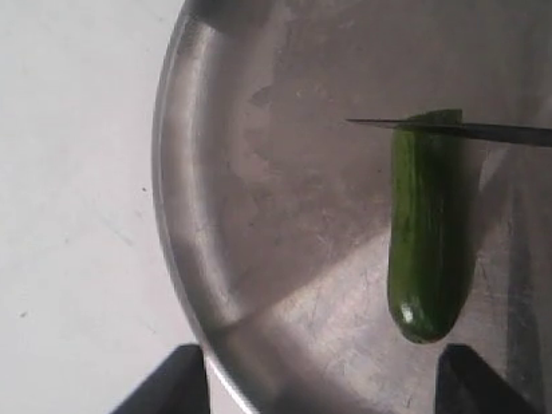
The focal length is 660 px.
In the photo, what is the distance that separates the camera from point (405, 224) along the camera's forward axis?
209 millimetres

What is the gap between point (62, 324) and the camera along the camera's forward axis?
0.887 ft

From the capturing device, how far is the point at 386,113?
23.8 centimetres

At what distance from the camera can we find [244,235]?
248 mm

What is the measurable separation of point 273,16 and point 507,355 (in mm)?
150

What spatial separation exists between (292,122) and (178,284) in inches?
2.89

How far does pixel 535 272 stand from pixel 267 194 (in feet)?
0.33

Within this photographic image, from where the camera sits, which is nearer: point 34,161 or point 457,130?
point 457,130

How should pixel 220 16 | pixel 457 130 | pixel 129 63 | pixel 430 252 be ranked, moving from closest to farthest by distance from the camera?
pixel 430 252
pixel 457 130
pixel 220 16
pixel 129 63

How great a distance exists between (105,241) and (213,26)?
9.5 cm

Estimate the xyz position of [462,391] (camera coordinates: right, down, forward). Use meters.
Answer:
(0.028, 0.028, 0.097)

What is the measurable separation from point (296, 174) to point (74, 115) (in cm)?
10.2

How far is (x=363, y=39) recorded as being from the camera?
0.801 feet

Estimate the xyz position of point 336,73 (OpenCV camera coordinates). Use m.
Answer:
(0.023, -0.050, 0.246)

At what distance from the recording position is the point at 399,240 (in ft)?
0.69

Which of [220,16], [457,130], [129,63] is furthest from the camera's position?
[129,63]

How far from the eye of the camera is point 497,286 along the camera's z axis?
218mm

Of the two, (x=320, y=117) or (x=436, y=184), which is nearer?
(x=436, y=184)

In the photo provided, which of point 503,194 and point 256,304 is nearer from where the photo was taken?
point 503,194

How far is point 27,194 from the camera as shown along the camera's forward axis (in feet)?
0.93

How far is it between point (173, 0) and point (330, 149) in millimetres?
93

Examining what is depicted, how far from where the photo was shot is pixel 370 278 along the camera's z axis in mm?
232

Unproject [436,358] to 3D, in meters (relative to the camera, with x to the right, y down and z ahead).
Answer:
(0.055, 0.052, 0.222)
